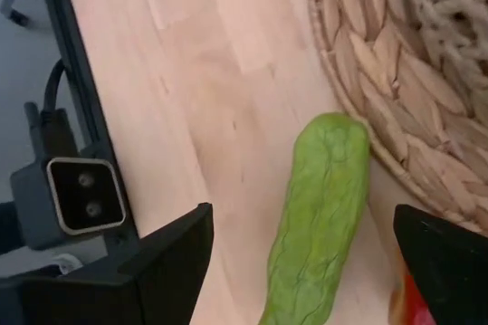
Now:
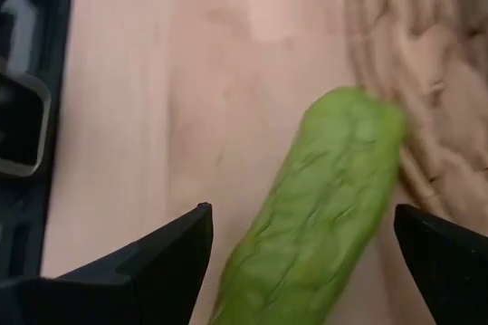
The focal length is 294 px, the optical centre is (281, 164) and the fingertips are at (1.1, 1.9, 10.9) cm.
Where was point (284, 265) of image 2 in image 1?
[304, 254]
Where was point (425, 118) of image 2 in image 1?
[389, 114]
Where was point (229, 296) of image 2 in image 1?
[275, 280]
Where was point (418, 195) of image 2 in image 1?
[394, 174]
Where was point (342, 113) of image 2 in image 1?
[320, 143]
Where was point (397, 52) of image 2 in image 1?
[358, 60]
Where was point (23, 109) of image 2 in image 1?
[103, 184]
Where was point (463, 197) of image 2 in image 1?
[424, 172]
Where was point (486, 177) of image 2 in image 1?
[441, 151]
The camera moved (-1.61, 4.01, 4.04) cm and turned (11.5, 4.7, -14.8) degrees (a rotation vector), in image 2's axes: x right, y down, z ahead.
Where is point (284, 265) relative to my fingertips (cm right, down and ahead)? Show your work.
Match in image 1: (304, 254)
Lens distortion: small
Without the rotation = (304, 254) rotated by (-11.5, -4.7, 14.8) degrees = (247, 323)
Disparity in y = 323 - 265 = 58 px
Pixels from centre = 323 - 164 = 159 px
Depth = (focal length × move down - pixels from centre × move ahead) / disparity = (294 × 4.01 - 159 × 4.04) / 58 = (1178.94 - 642.36) / 58 = 536.58 / 58 = 9.3 cm
Right of the camera = (x - centre x) × depth / focal length = (284 - 281) × 9.3 / 294 = 0.1 cm
Down from the camera = (y - centre y) × depth / focal length = (265 - 164) × 9.3 / 294 = 3.2 cm
Offset = (right, down, depth) - fingertips = (0.1, 3.2, 9.3) - (1.1, 1.9, 10.9) = (-1.0, 1.3, -1.6) cm
Would the fingertips close on that exact spot? yes
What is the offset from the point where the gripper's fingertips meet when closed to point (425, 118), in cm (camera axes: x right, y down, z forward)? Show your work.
Match in image 1: (389, 114)
Lens distortion: small
Without the rotation = (389, 114) rotated by (-11.5, -4.7, 14.8) degrees = (363, 199)
Disparity in y = 199 - 118 = 81 px
Pixels from centre = 199 - 164 = 35 px
Depth = (focal length × move down - pixels from centre × move ahead) / disparity = (294 × 4.01 - 35 × 4.04) / 81 = (1178.94 - 141.4) / 81 = 1037.54 / 81 = 12.8 cm
Right of the camera = (x - centre x) × depth / focal length = (425 - 281) × 12.8 / 294 = 6.3 cm
Down from the camera = (y - centre y) × depth / focal length = (118 - 164) × 12.8 / 294 = -2.0 cm
Offset = (right, down, depth) - fingertips = (6.3, -2.0, 12.8) - (1.1, 1.9, 10.9) = (5.2, -3.9, 1.9) cm
Would the fingertips close on that exact spot? no
